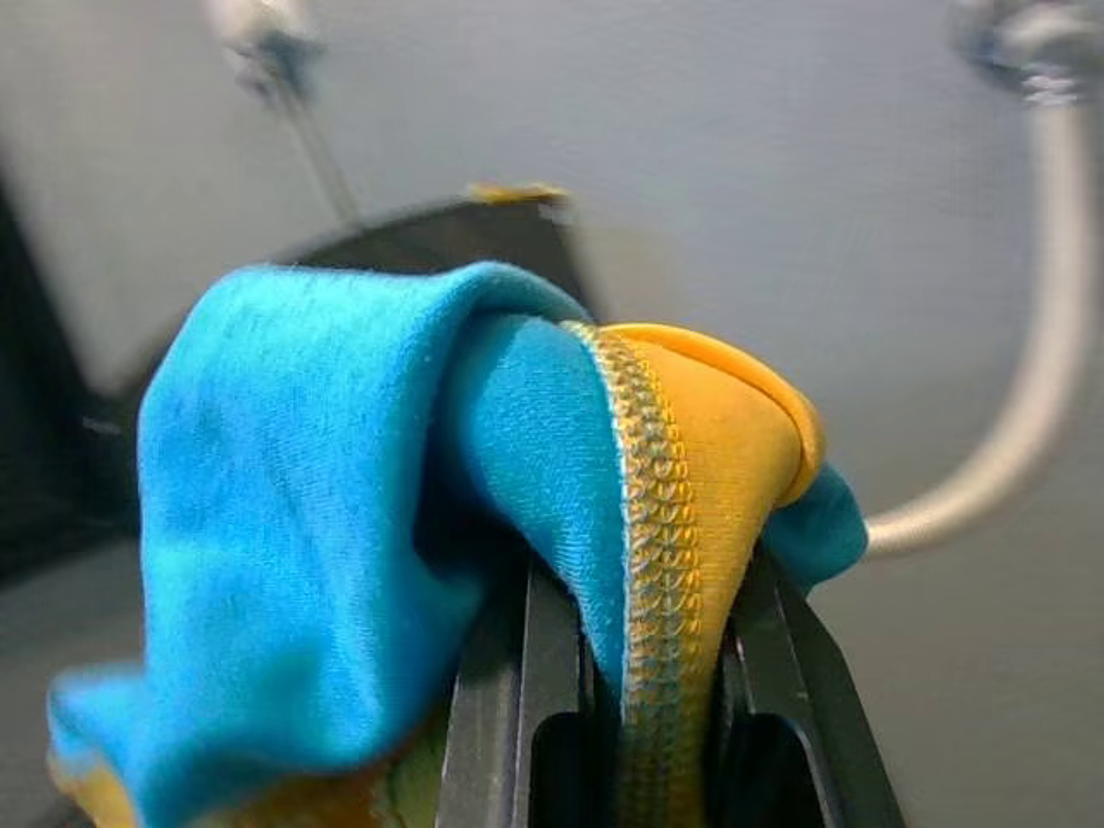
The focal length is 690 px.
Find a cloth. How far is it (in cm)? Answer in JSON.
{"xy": [347, 430], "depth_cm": 7.7}
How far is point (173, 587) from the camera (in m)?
0.098
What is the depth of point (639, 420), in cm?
7.2
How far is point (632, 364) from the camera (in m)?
0.078
